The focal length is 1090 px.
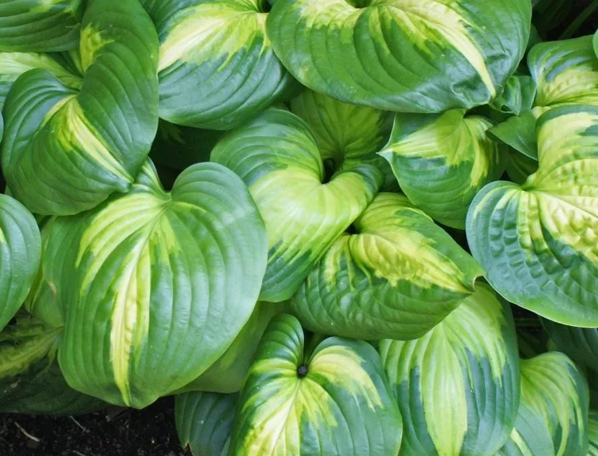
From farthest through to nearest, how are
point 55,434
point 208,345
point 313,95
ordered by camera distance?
point 55,434 → point 313,95 → point 208,345

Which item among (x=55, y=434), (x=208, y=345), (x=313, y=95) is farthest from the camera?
(x=55, y=434)

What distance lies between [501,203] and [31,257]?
630mm

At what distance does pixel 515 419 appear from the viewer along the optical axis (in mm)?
1503

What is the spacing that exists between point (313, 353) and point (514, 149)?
413mm

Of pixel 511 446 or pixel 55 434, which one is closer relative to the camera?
pixel 511 446

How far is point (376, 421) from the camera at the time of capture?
1.44 metres

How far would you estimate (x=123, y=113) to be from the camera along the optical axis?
140 cm

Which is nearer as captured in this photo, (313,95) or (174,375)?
(174,375)

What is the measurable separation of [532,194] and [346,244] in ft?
0.86

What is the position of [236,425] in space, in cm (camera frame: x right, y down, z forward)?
(-8, 26, 147)

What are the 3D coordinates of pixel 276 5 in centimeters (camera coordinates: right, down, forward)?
(-3, -31, 152)

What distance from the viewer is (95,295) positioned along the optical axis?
54.6 inches

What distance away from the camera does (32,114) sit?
154 centimetres

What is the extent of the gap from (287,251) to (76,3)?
478 millimetres

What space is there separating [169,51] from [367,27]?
27cm

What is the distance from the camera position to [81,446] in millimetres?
1995

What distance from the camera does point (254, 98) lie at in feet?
4.91

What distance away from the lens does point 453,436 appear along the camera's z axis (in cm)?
146

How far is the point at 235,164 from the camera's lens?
4.88ft

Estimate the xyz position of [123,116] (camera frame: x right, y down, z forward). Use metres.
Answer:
(-0.23, -0.14, 1.40)

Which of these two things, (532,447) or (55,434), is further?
(55,434)

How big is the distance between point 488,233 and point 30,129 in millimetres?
654
